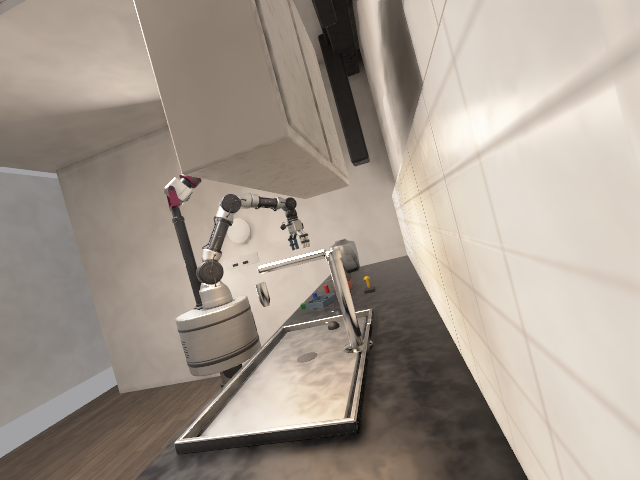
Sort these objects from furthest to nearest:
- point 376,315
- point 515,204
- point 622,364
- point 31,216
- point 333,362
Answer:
point 31,216 → point 376,315 → point 333,362 → point 515,204 → point 622,364

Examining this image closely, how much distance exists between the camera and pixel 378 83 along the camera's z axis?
199.9cm

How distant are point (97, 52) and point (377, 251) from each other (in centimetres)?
280.7

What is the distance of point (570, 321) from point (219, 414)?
2.764ft

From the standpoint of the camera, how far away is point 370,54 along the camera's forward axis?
2019 mm

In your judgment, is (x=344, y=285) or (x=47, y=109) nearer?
(x=344, y=285)

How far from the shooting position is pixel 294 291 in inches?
134.42

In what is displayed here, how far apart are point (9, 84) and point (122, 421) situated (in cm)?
315.4

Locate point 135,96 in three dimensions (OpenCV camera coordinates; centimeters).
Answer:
(-170.6, -132.7, 285.8)

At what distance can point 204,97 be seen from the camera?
606mm

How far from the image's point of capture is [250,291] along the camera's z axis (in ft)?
11.57

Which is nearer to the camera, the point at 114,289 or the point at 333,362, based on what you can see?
the point at 333,362

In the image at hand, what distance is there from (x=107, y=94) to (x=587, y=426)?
353.1 cm

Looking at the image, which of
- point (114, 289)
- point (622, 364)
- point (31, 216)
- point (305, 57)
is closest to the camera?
point (622, 364)

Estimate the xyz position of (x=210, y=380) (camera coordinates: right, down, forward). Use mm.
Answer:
(-1288, 1652, 3634)

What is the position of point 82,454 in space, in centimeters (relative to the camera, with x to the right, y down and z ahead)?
(-209.3, 189.0, 272.3)

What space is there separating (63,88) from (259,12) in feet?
9.30

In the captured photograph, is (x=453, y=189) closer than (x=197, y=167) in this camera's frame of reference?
Yes

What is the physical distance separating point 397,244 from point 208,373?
2272 mm

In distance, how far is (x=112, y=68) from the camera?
2415mm

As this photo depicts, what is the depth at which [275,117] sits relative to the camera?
0.58 meters

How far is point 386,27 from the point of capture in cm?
108.5

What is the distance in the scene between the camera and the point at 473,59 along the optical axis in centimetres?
21.9
